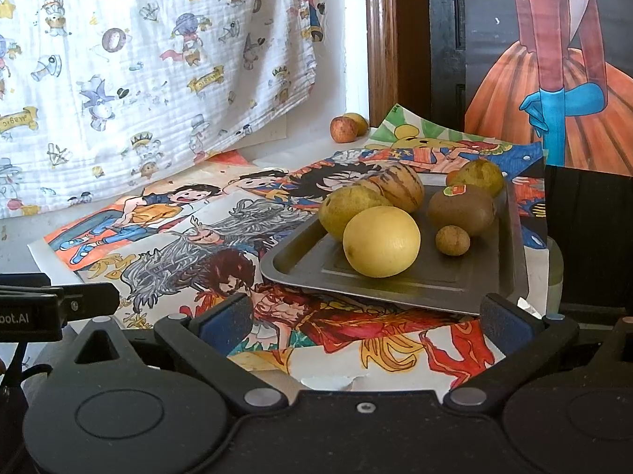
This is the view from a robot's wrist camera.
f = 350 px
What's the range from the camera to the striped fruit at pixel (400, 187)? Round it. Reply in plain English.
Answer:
I'd say 37 cm.
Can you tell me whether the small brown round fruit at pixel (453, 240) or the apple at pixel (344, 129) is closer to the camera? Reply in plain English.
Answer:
Looks like the small brown round fruit.
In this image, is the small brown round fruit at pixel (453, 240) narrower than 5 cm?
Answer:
Yes.
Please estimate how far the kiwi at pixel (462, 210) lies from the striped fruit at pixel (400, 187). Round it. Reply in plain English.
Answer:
Looks like 9 cm.
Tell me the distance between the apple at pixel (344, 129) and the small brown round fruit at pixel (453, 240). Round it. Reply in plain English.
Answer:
Just about 52 cm.
